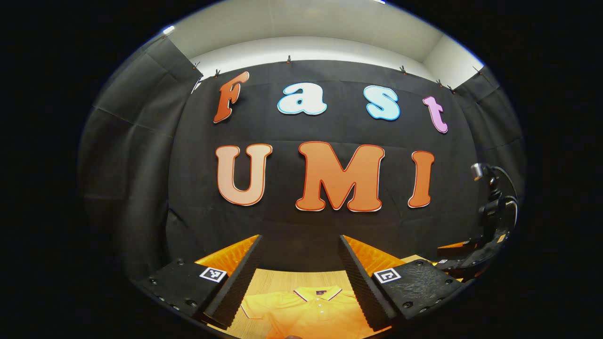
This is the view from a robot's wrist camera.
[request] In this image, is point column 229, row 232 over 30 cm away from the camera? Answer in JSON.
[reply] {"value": true}
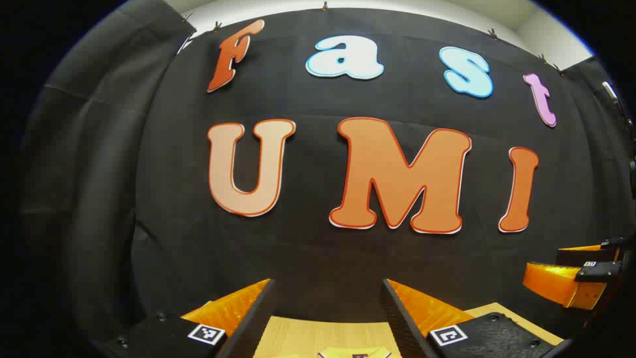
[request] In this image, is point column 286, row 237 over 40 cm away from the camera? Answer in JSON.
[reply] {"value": true}
